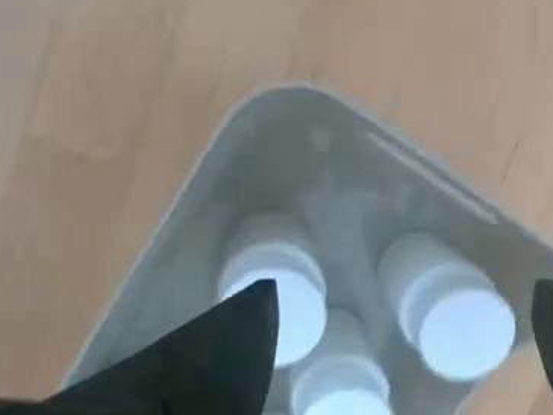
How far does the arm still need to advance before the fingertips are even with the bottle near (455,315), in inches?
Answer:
2.1
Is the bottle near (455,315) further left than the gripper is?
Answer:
No.
